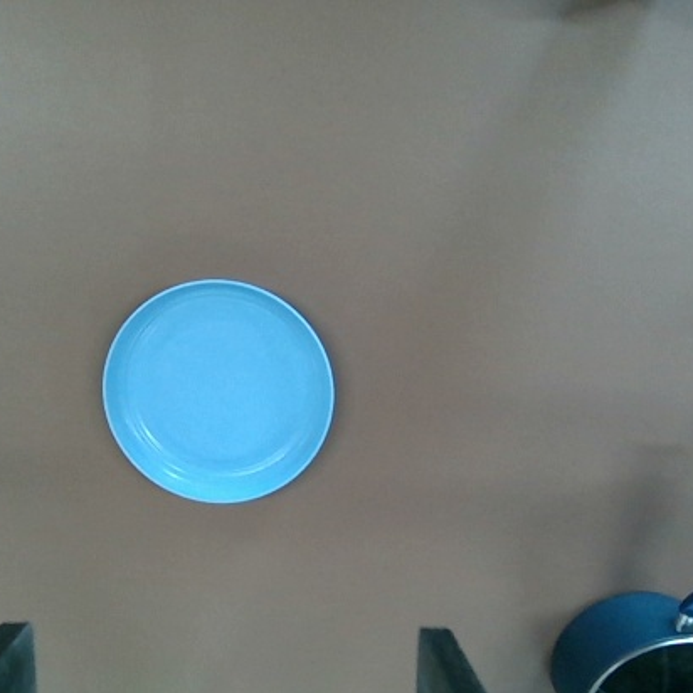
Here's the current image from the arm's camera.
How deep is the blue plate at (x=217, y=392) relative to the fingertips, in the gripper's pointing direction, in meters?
0.419 m

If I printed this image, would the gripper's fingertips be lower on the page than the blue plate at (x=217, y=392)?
yes

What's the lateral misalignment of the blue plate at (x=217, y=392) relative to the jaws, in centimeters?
3.6 cm to the left

